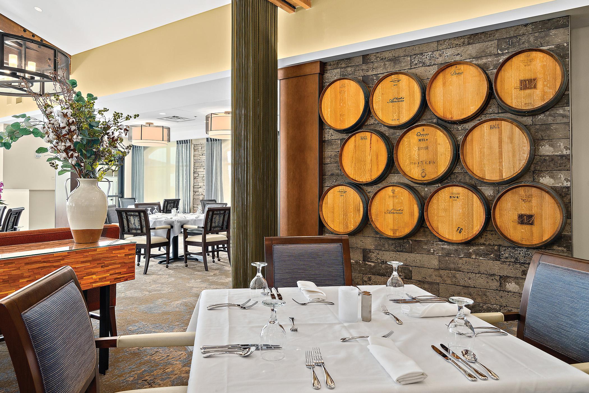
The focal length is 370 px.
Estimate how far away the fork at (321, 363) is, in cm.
101.3
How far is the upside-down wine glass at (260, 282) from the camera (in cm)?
158.2
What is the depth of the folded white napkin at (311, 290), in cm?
168.7
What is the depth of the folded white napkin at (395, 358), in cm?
97.8
